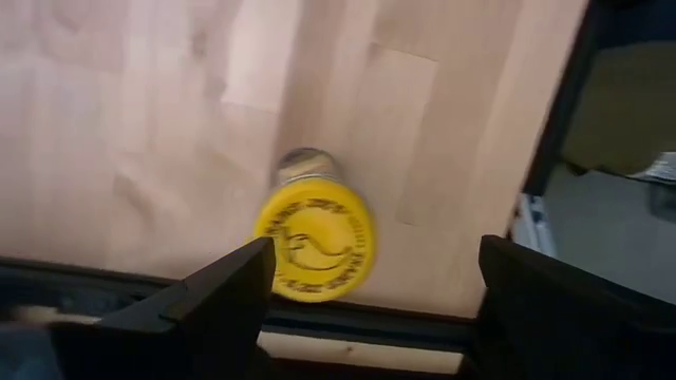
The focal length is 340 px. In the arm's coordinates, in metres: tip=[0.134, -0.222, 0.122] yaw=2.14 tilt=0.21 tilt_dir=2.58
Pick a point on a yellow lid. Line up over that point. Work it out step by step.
Yellow lid: pixel (315, 220)
Spot straight below the gripper: (357, 230)
Gap right in the image: about -0.016 m
Gap up in the image: about 0.005 m
Image right, in the arm's axes = (cos(yaw), sin(yaw)) = (cos(2.14), sin(2.14)) = (-0.539, 0.842)
Image up, in the arm's axes = (-sin(yaw), cos(yaw)) = (-0.842, -0.539)
Move = gap right * image right + gap up * image up = -0.016 * (-0.539, 0.842) + 0.005 * (-0.842, -0.539) = (0.004, -0.016) m
Goal = tip + move = (0.134, -0.222) + (0.004, -0.016) = (0.138, -0.238) m
Distance to move = sqrt(0.004^2 + (-0.016)^2) = 0.016 m
Already lined up (within 0.02 m)? 0.016 < 0.02, so yes
